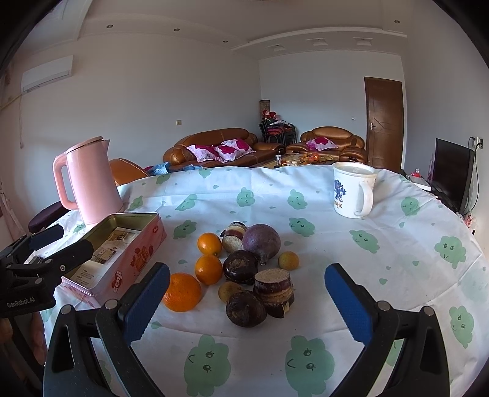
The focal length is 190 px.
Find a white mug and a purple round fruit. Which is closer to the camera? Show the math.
White mug: at (353, 189), depth: about 30.7 cm
Purple round fruit: at (262, 239), depth: about 23.8 cm
Depths: 23.8 < 30.7
Answer: purple round fruit
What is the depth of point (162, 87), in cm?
224.2
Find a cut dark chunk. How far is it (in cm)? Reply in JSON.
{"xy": [273, 285], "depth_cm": 17.0}
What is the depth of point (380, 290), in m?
0.175
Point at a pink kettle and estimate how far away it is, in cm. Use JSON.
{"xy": [92, 180], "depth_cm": 35.4}
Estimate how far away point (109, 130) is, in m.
1.828
